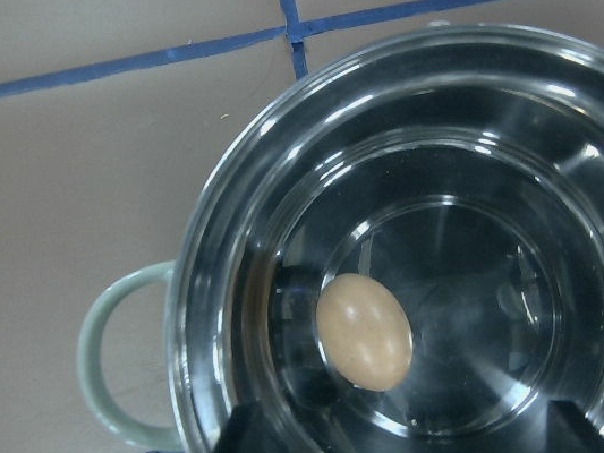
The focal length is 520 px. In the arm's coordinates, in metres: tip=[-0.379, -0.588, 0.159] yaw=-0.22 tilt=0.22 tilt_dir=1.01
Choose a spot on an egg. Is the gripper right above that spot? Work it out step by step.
Egg: pixel (363, 325)
Spot straight below the gripper: (370, 371)
Gap right in the image ≈ -0.003 m
Gap up in the image ≈ 0.023 m
Image right, in the arm's axes = (cos(yaw), sin(yaw)) = (cos(-0.22), sin(-0.22)) = (0.976, -0.218)
Image up, in the arm's axes = (-sin(yaw), cos(yaw)) = (0.218, 0.976)
Move = gap right × image right + gap up × image up = -0.003 × (0.976, -0.218) + 0.023 × (0.218, 0.976) = (0.002, 0.023) m
Goal = tip + move = (-0.379, -0.588) + (0.002, 0.023) = (-0.377, -0.565) m
Distance to move = √(0.002² + 0.023²) = 0.023 m
Lined up (within 0.02 m)? 0.023 ≥ 0.02, so no
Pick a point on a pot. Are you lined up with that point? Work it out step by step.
Pot: pixel (499, 170)
Spot straight below the gripper: (370, 371)
Gap right in the image ≈ 0.066 m
Gap up in the image ≈ 0.100 m
Image right, in the arm's axes = (cos(yaw), sin(yaw)) = (cos(-0.22), sin(-0.22)) = (0.976, -0.218)
Image up, in the arm's axes = (-sin(yaw), cos(yaw)) = (0.218, 0.976)
Move = gap right × image right + gap up × image up = 0.066 × (0.976, -0.218) + 0.100 × (0.218, 0.976) = (0.086, 0.083) m
Goal = tip + move = (-0.379, -0.588) + (0.086, 0.083) = (-0.293, -0.505) m
Distance to move = √(0.086² + 0.083²) = 0.120 m
Lined up (within 0.02 m)? 0.120 ≥ 0.02, so no
